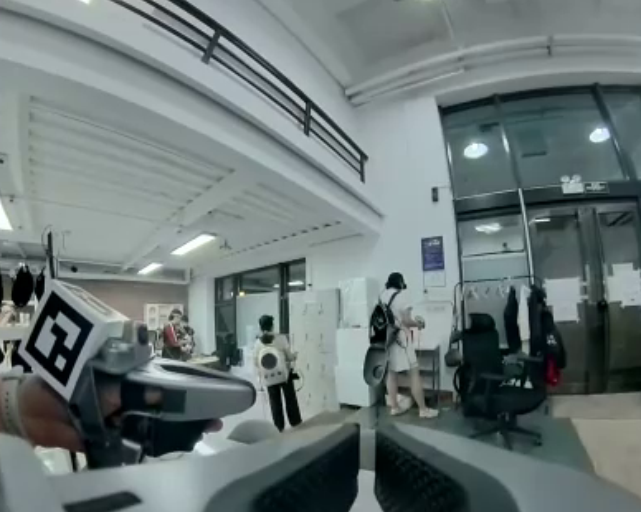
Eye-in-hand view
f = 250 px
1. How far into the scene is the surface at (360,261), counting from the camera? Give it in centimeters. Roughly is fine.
Close to 366cm.
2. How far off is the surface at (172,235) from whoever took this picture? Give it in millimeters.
Estimated at 4026mm.
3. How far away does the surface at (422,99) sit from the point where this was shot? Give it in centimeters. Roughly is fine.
Estimated at 359cm.
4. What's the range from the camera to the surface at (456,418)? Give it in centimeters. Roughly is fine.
It's 201cm away.
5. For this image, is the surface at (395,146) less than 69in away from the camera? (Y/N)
N
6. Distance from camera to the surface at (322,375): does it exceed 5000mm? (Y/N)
N
